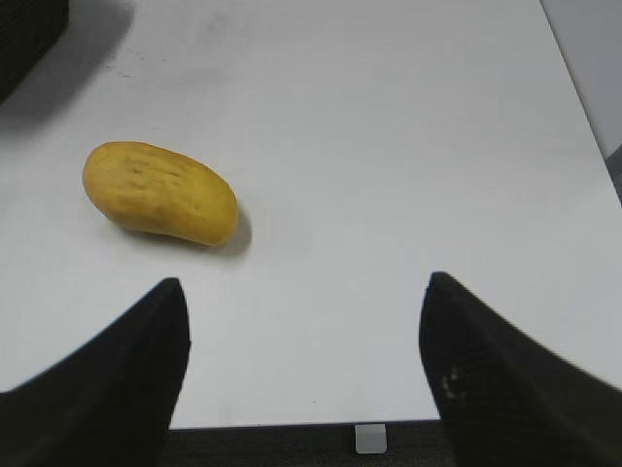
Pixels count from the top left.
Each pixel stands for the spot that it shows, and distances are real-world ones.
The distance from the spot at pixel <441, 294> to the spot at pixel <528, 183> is 33 cm.
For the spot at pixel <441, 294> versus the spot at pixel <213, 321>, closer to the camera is the spot at pixel <441, 294>.
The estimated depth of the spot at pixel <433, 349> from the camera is 11 cm.
